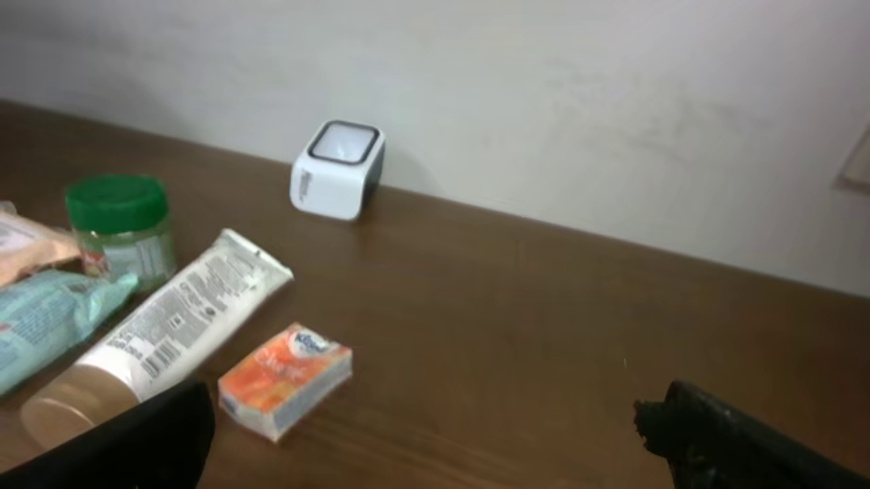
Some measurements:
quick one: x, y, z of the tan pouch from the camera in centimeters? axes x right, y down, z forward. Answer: -33.5, 0.3, 37.2
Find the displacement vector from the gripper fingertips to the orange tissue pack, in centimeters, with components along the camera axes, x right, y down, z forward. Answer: -8.9, 4.8, 19.4
